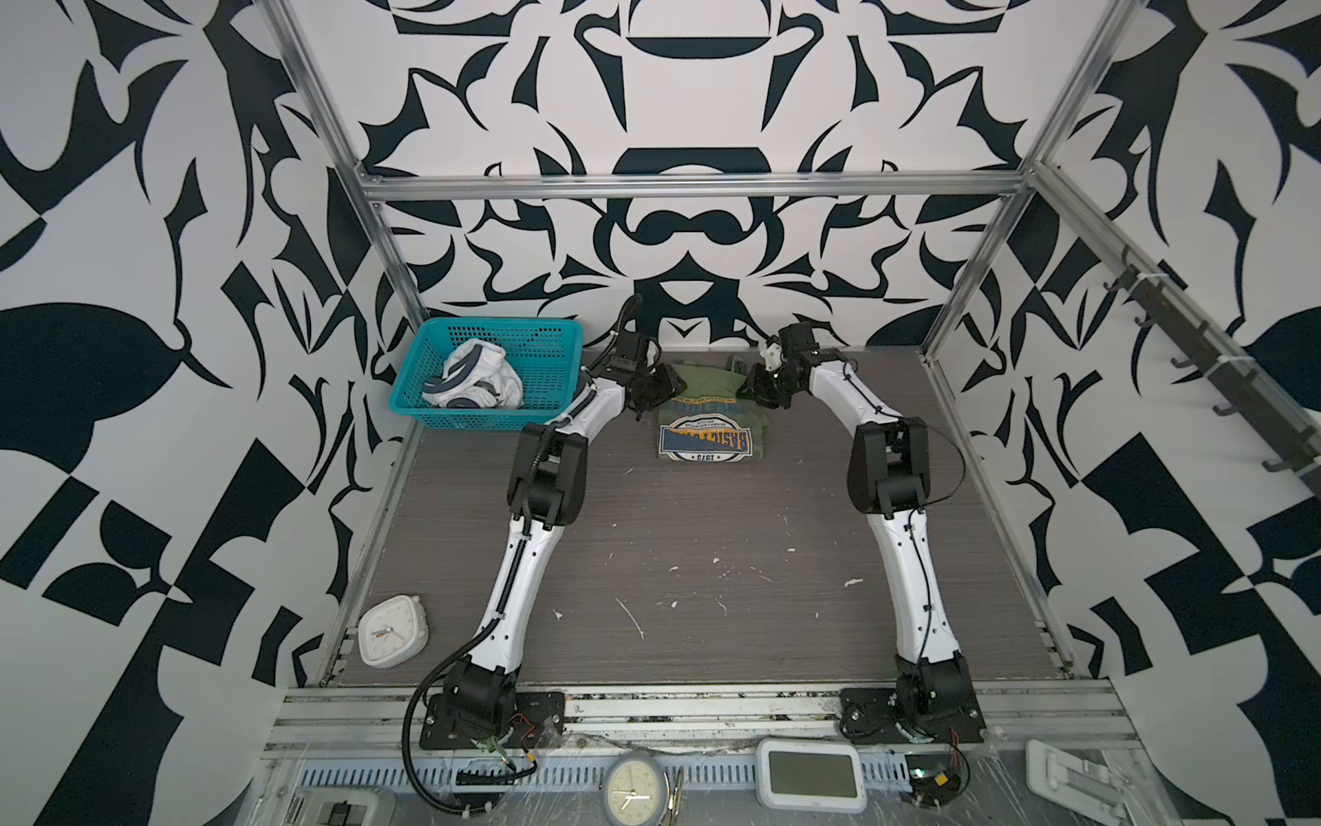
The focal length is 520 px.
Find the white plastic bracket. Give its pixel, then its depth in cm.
(1057, 776), 68.8 cm
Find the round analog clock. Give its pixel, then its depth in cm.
(634, 784), 66.9 cm
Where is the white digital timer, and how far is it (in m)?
(791, 776), 0.673 m
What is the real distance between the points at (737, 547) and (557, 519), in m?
0.368
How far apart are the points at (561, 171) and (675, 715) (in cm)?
92.2
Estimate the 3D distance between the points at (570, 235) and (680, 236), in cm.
22.2
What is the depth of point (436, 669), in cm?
67.7
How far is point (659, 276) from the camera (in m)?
1.119
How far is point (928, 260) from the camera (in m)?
1.102
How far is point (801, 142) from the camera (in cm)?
92.9
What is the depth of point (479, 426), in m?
1.061
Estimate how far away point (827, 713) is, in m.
0.763
